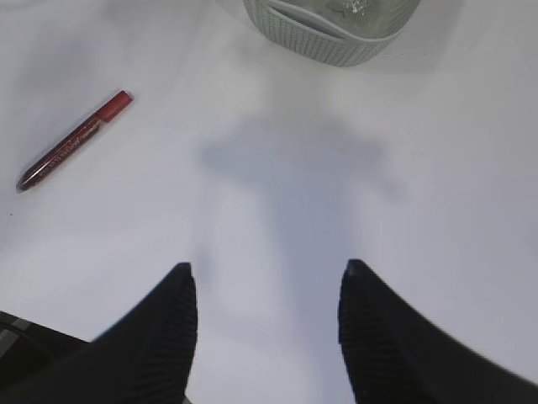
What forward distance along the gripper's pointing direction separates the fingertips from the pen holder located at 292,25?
26.2 cm
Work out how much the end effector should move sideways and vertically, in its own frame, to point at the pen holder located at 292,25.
right 2.6 cm, up 5.2 cm
